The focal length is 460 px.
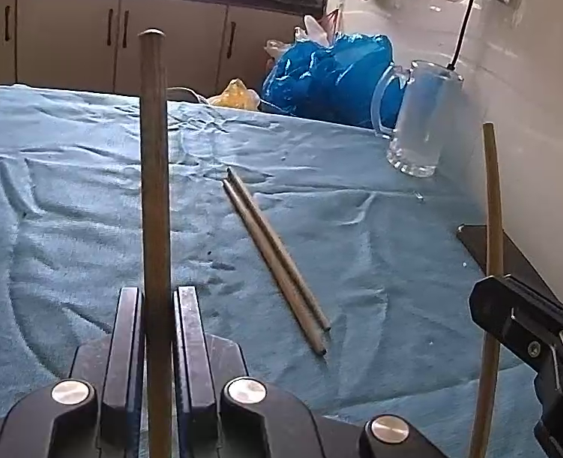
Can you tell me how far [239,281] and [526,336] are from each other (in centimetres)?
27.0

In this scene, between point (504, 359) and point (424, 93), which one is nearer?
point (504, 359)

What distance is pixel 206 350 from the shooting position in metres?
0.096

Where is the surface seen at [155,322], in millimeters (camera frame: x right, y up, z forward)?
(-31, -24, 113)

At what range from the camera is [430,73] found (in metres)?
0.595

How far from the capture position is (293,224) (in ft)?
1.541

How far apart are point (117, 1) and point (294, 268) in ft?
4.360

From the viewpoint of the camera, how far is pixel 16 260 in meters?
0.318

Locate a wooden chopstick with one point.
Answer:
(154, 161)

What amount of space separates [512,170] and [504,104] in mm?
111

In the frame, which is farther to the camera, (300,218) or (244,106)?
(244,106)

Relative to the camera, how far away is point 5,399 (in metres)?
0.224

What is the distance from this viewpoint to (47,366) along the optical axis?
255 millimetres

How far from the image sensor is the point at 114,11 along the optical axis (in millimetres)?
1346

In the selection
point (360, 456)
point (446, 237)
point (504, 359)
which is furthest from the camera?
point (446, 237)

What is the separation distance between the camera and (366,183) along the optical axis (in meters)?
0.588

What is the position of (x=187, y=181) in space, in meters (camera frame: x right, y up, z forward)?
(-0.100, 0.051, 0.486)

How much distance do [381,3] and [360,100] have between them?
44.6cm
